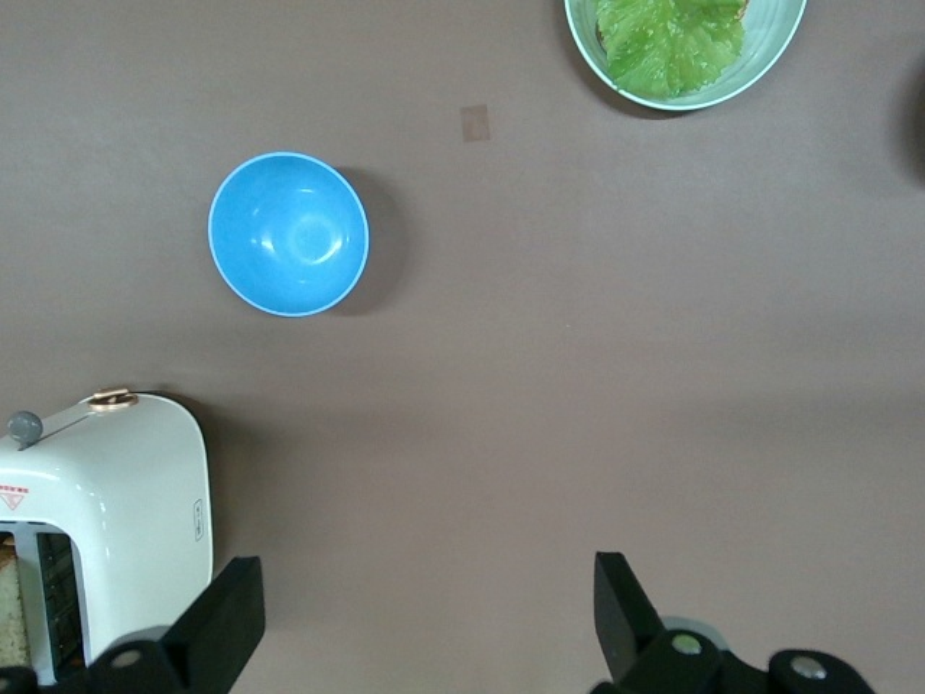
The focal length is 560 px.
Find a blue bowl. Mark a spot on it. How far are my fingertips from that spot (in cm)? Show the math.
Where the fingertips would meet: at (431, 565), depth ~ 16.4 cm
Blue bowl: at (286, 220), depth ~ 50.9 cm
Forward = object depth - fingertip depth = 50.9 - 16.4 = 34.5 cm
Right of the fingertips ~ -15.4 cm
Down from the fingertips ~ -18.3 cm
Total distance = sqrt(forward**2 + right**2 + down**2) = sqrt(34.5**2 + (-15.4)**2 + (-18.3)**2) = 42.0 cm
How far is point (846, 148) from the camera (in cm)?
49.4
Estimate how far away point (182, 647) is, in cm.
11.3
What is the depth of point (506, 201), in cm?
51.0
